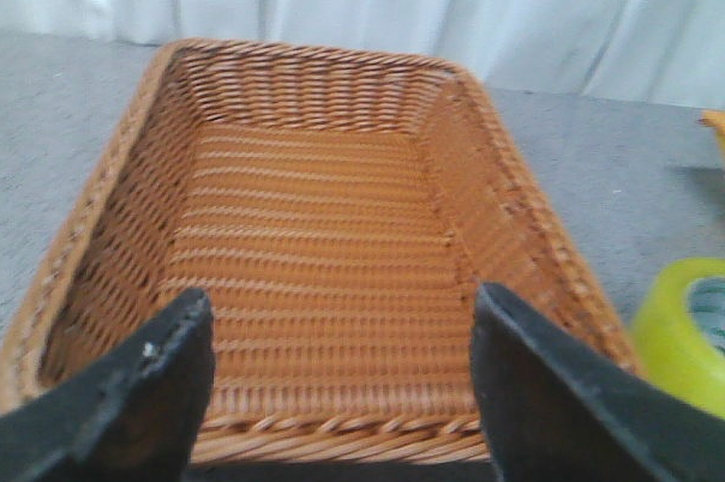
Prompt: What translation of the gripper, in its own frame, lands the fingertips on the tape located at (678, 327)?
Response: Right 17.3cm, down 10.1cm, forward 15.8cm

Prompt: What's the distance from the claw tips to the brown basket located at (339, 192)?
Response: 29.3cm

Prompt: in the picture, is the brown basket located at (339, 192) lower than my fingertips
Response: No

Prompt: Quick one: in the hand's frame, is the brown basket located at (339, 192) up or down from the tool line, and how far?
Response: Down 7.4cm

